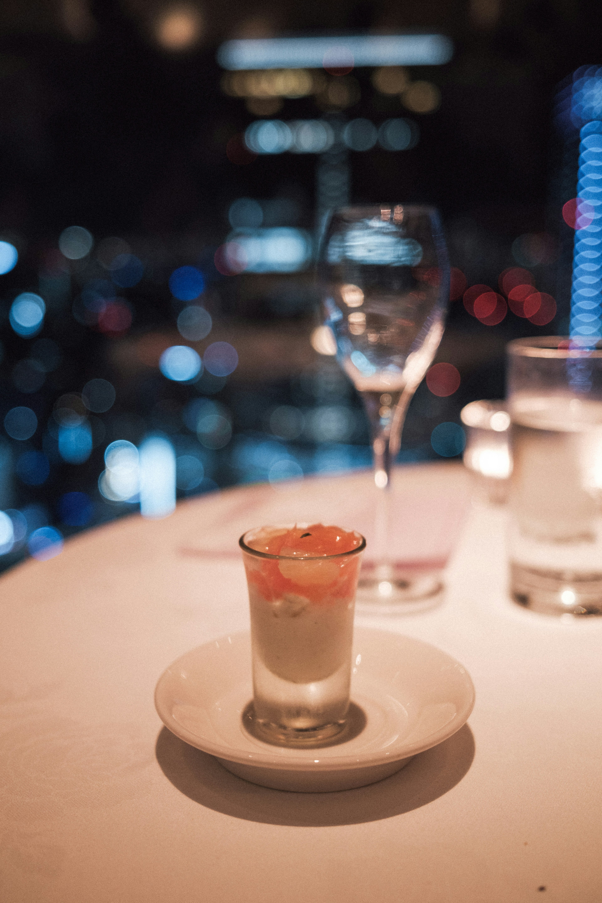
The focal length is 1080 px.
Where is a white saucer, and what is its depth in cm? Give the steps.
Pixel: (379, 687)
Edges: (160, 714), (471, 706)
Span in pixels = sqrt((471 - 160)**2 + (714 - 706)**2) = 311 px
True span ~ 11.5 cm
Depth = focal length * true span / span in pixels = 1080 * 11.5 / 311 = 39.9 cm
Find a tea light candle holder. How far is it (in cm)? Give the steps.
Pixel: (488, 448)
Edges: (483, 401), (495, 504)
Span in pixels = sqrt((495 - 483)**2 + (504 - 401)**2) = 104 px
True span ~ 6.7 cm
Depth = focal length * true span / span in pixels = 1080 * 6.7 / 104 = 69.6 cm
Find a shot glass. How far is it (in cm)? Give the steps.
Pixel: (301, 641)
Edges: (282, 527), (301, 744)
Span in pixels = sqrt((301 - 282)**2 + (744 - 527)**2) = 218 px
True span ~ 8.1 cm
Depth = focal length * true span / span in pixels = 1080 * 8.1 / 218 = 40.1 cm
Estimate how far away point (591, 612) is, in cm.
51.3
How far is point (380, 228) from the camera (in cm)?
51.8
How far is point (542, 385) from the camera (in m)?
0.51
